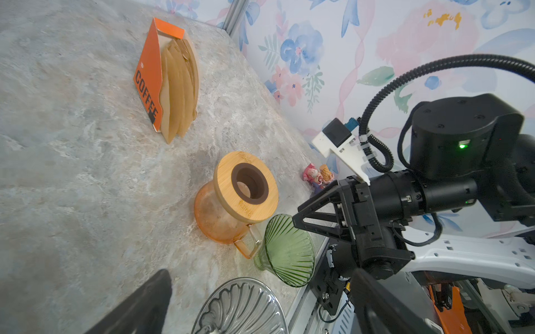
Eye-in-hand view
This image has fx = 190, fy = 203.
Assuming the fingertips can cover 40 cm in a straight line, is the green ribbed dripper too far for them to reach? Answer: No
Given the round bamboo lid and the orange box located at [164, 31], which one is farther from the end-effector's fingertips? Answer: The orange box
